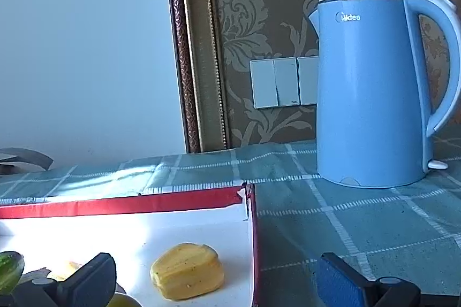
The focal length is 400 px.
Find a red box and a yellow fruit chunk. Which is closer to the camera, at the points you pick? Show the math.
Red box: at (133, 228), depth: about 38.8 cm
Yellow fruit chunk: at (189, 269), depth: about 27.3 cm
Depths: 27.3 < 38.8
Answer: yellow fruit chunk
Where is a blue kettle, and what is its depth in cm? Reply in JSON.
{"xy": [376, 122], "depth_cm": 43.6}
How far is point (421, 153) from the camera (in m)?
0.441
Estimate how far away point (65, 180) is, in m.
0.600
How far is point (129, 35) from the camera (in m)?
0.739
